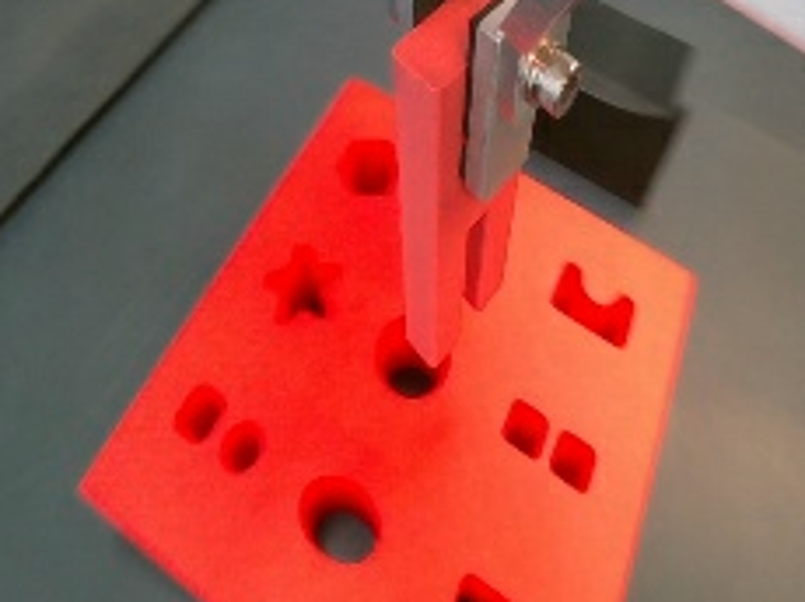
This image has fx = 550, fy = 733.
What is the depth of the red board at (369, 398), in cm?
24.8
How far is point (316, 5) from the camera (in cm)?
45.8
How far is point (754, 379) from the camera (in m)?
0.336
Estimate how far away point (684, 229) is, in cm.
38.2
